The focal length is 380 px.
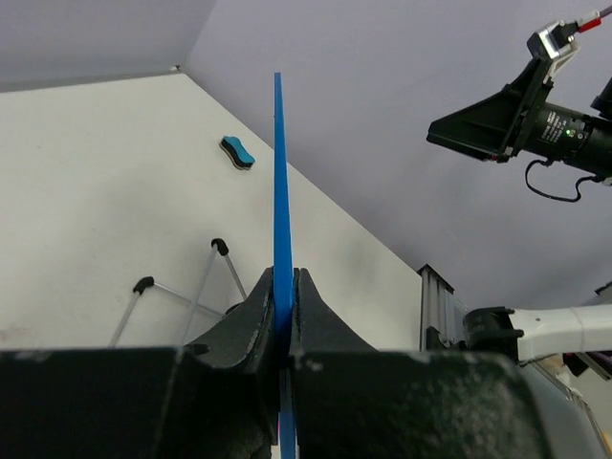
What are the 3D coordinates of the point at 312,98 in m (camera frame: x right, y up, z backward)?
(0.018, 0.291, -0.811)

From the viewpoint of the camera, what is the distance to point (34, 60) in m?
0.527

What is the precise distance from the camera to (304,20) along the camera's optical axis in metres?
0.749

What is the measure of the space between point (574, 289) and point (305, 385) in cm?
99.7

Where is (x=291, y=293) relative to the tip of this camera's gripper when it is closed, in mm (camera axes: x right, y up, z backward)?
(1, -1, 37)

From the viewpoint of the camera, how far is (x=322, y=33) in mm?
751

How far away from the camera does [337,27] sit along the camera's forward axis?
29.07 inches

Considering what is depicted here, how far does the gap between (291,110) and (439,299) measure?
0.535 meters

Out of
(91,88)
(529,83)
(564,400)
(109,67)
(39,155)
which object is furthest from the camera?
(564,400)

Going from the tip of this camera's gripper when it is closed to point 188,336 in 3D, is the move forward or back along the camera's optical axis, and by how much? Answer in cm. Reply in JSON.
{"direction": "forward", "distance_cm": 25.1}

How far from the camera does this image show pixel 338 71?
0.773 metres

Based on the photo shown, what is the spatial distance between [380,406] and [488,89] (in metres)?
0.811

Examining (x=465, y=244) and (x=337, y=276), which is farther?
(x=465, y=244)

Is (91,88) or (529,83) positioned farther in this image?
(91,88)

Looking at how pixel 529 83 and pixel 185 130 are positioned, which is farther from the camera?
pixel 185 130

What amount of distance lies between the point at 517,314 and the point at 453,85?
0.439 metres

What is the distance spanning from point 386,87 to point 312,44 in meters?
0.176

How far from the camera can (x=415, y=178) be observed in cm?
82.1

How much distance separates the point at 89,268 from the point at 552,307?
0.930 meters

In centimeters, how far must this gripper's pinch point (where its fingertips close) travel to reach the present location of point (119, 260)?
32.7

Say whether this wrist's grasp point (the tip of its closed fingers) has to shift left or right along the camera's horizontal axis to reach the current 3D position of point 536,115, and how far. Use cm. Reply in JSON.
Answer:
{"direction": "right", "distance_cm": 24.9}

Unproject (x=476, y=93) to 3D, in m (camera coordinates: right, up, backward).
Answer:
(0.332, 0.270, -0.716)

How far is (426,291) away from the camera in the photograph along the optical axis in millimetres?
824

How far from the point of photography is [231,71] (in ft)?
2.744

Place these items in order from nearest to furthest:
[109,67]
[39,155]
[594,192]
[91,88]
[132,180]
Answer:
[39,155], [132,180], [91,88], [109,67], [594,192]

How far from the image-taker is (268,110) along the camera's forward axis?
2.793 feet

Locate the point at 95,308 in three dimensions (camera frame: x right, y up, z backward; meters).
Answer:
(-0.201, -0.072, -0.359)
